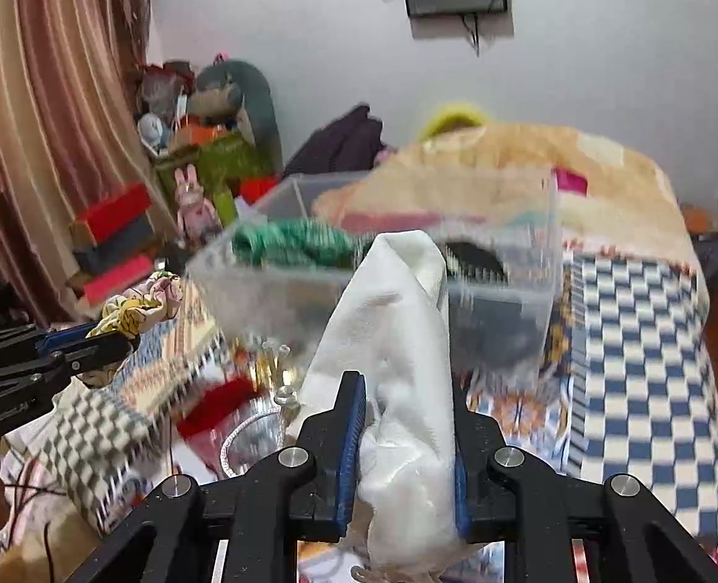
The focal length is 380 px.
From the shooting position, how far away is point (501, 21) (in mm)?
1148

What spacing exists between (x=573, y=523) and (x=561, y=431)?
0.481ft

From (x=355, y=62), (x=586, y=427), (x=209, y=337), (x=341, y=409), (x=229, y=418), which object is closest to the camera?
(x=341, y=409)

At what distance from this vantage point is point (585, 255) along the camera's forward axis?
297mm

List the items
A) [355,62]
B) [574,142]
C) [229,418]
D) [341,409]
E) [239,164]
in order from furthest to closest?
[239,164], [355,62], [574,142], [229,418], [341,409]

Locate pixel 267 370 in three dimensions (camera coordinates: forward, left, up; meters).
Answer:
(0.241, 0.060, -0.051)

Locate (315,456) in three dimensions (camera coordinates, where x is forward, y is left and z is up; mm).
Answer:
(81, 10, -37)

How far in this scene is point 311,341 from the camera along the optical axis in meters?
0.278

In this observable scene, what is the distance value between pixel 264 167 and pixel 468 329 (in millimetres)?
1854

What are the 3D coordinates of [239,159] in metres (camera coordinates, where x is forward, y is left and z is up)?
(1.686, 0.573, 0.622)

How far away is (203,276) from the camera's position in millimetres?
269

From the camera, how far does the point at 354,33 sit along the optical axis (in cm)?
139.9

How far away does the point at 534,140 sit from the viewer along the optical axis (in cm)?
73.3

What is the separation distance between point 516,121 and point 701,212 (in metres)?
0.884

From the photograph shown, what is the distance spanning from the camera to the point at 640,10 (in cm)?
85.4

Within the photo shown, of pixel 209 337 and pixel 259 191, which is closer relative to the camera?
pixel 209 337

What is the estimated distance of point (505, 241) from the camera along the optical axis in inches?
12.79

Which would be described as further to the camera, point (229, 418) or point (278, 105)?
point (278, 105)

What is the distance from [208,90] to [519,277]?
1.903m

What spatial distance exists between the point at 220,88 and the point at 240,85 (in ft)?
0.359

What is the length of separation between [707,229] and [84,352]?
1655 millimetres

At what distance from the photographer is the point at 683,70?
0.904 m

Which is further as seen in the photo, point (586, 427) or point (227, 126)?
point (227, 126)
